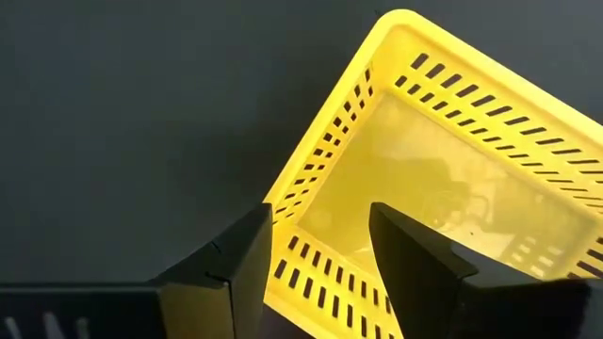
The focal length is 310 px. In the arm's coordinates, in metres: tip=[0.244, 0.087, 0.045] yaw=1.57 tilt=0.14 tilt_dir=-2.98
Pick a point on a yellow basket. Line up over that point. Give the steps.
Yellow basket: pixel (443, 188)
Going straight down, the gripper lands at: (322, 182)
Gap right in the picture ≈ 0.070 m
Gap up in the picture ≈ -0.006 m
Picture right, in the arm's axes = (cos(yaw), sin(yaw)) = (cos(1.57), sin(1.57)) = (0.001, 1.000)
Picture up, in the arm's axes = (-sin(yaw), cos(yaw)) = (-1.000, 0.001)
Move = gap right × picture right + gap up × picture up = 0.070 × (0.001, 1.000) + (-0.006) × (-1.000, 0.001) = (0.006, 0.070) m
New position = tip + move = (0.244, 0.087) + (0.006, 0.070) = (0.250, 0.157) m
Distance to move = √(0.006² + 0.070²) = 0.070 m
Lined up before moving (within 0.02 m)? 0.070 ≥ 0.02, so no
